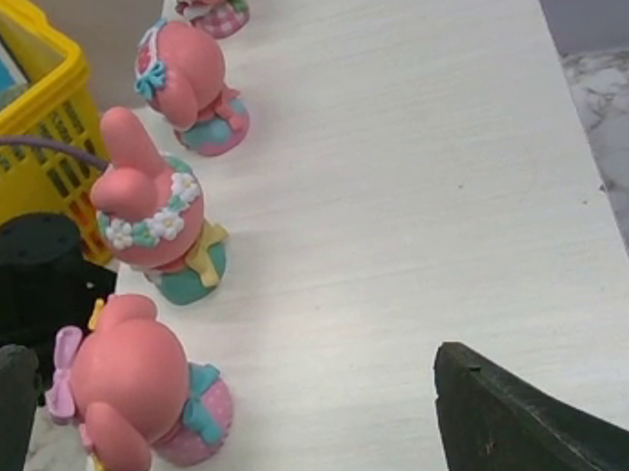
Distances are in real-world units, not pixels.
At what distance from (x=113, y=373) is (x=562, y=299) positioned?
0.150 meters

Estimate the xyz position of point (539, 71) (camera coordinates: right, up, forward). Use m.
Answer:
(0.095, 0.069, 0.315)

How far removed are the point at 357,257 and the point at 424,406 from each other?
68 mm

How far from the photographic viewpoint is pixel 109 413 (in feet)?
0.669

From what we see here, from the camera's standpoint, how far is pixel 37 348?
1.455 ft

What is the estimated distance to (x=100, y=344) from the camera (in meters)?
0.213

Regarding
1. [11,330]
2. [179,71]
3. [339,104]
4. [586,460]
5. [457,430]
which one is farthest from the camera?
[11,330]

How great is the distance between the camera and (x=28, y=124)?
617 mm

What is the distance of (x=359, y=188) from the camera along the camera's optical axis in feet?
0.988

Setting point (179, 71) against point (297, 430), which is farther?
point (179, 71)

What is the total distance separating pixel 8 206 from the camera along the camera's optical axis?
25.91 inches

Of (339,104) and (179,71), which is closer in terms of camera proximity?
(179,71)

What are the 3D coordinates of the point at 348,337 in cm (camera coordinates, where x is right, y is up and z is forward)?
(1.2, -3.7, 25.9)

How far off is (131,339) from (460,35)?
217 millimetres

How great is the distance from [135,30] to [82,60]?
26.0 cm

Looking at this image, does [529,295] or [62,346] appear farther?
[529,295]

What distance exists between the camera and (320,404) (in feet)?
0.804

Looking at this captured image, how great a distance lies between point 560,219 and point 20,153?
1.707 feet

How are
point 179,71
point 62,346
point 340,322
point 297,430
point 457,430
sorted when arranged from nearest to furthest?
point 457,430 → point 62,346 → point 297,430 → point 340,322 → point 179,71

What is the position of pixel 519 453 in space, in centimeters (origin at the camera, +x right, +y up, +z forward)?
(2.9, -3.1, 10.1)

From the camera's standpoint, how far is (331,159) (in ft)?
1.034

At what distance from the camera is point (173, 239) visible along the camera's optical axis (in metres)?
0.254

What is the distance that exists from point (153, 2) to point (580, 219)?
0.691 meters
